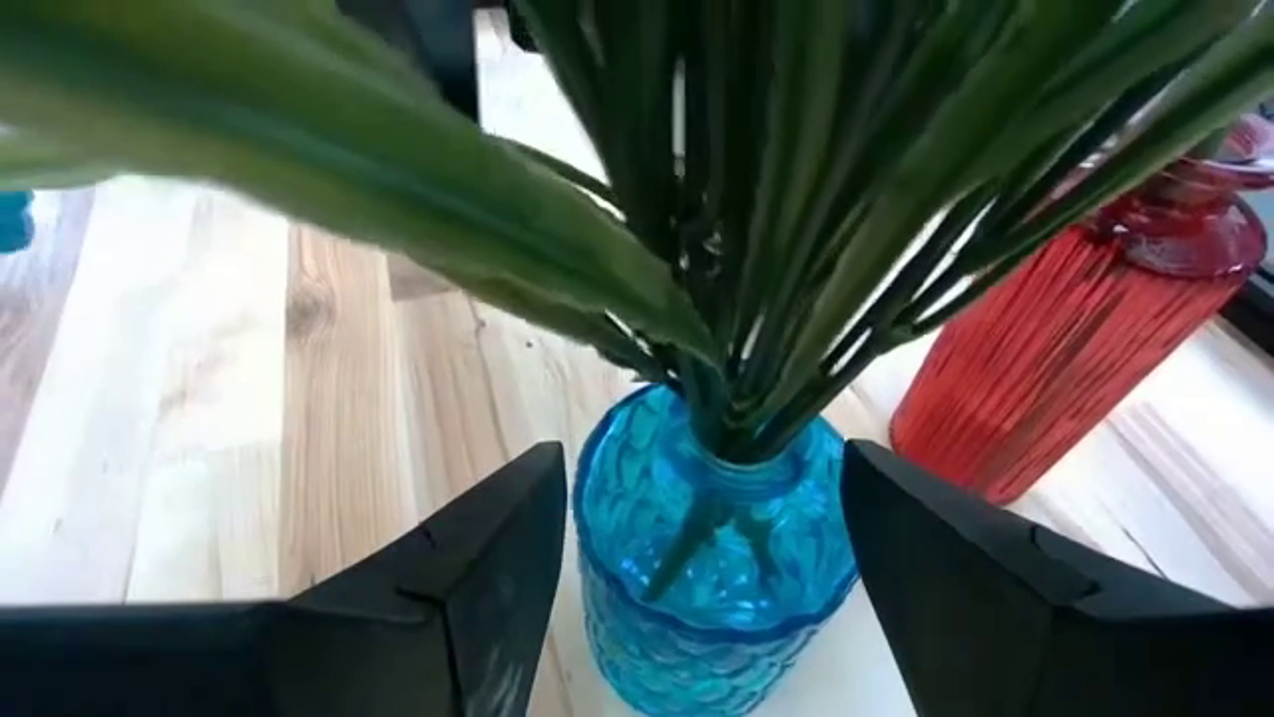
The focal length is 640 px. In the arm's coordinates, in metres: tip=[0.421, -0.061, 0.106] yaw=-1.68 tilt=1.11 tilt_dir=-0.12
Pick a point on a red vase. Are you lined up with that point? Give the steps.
Red vase: at (1056, 339)
Spot straight below the gripper: (708, 473)
Gap right in the picture: about 0.098 m
Gap up in the picture: about 0.060 m
Picture right, in the arm's axes = (cos(yaw), sin(yaw)) = (cos(-1.68), sin(-1.68)) = (-0.109, -0.994)
Picture up, in the arm's axes = (-sin(yaw), cos(yaw)) = (0.994, -0.109)
Move = gap right * picture right + gap up * picture up = 0.098 * (-0.109, -0.994) + 0.060 * (0.994, -0.109) = (0.049, -0.104) m
Target = tip + move = (0.421, -0.061) + (0.049, -0.104) = (0.470, -0.165) m
Length of the move = sqrt(0.049^2 + (-0.104)^2) = 0.115 m
Lined up (within 0.02 m)? 0.115 >= 0.02, so no
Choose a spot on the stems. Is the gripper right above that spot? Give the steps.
Stems: at (787, 239)
Spot straight below the gripper: (708, 473)
Gap right in the picture: about 0.004 m
Gap up in the picture: about -0.001 m
Picture right, in the arm's axes = (cos(yaw), sin(yaw)) = (cos(-1.68), sin(-1.68)) = (-0.109, -0.994)
Picture up, in the arm's axes = (-sin(yaw), cos(yaw)) = (0.994, -0.109)
Move = gap right * picture right + gap up * picture up = 0.004 * (-0.109, -0.994) + (-0.001) * (0.994, -0.109) = (-0.001, -0.004) m
Target = tip + move = (0.421, -0.061) + (-0.001, -0.004) = (0.420, -0.065) m
Length of the move = sqrt((-0.001)^2 + (-0.004)^2) = 0.004 m
Lined up (within 0.02 m)? 0.004 < 0.02, so yes
